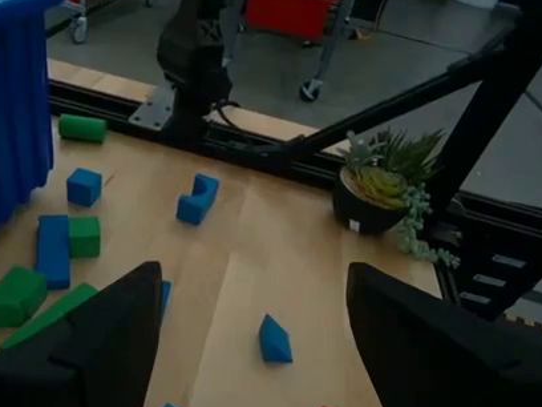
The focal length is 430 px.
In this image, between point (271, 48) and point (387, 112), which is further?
point (271, 48)

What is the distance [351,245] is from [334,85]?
267.5cm

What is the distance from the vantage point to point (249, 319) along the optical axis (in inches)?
16.35

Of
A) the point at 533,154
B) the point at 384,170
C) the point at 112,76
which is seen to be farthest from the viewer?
the point at 533,154

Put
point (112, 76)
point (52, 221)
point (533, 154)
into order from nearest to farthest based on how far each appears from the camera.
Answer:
point (52, 221), point (112, 76), point (533, 154)

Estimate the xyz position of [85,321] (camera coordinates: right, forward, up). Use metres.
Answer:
(-0.031, 0.069, -0.020)

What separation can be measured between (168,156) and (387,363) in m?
0.54

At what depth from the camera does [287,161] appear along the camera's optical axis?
0.61m

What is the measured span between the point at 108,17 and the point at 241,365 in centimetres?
341.9

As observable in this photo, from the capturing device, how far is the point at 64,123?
55.6 centimetres

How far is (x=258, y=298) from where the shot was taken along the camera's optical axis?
0.44 metres

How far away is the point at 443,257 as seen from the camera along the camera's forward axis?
0.57 meters

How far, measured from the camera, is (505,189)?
8.055ft

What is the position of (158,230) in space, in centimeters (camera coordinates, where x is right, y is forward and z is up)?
(-12.7, 47.5, -3.1)

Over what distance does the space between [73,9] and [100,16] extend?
48.7 cm

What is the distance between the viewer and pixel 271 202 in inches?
22.56

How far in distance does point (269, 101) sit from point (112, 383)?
262.3 cm

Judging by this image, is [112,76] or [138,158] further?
[112,76]

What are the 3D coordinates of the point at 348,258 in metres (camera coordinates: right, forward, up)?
(0.091, 0.527, -0.066)

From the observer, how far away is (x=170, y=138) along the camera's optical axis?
607mm

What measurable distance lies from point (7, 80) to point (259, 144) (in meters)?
0.39

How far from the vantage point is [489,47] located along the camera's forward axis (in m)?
0.51

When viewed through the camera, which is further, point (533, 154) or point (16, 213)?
point (533, 154)
